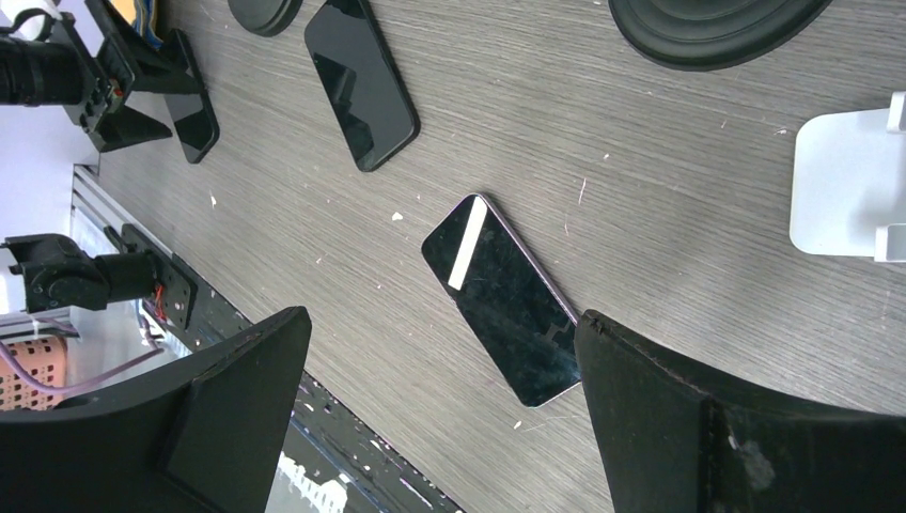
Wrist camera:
[request] Say the small white stand located at (847,214) is blown rightward. Does it drift toward the middle or the edge of the image?
[reply] the edge
[request] In the camera image, if the gripper moves a little to the left, is it moving away from or toward the phone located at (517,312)?
[reply] away from
[request] With the gripper at the image centre, which of its sides is less likely to bump the small white stand located at (847,214), left or right?
[reply] left
